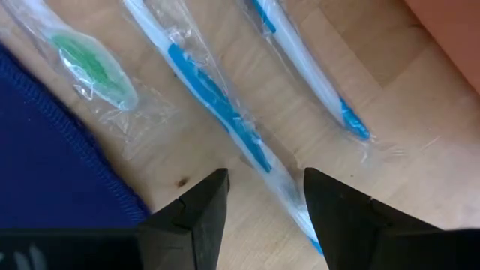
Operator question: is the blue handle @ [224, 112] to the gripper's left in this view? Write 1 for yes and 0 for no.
1
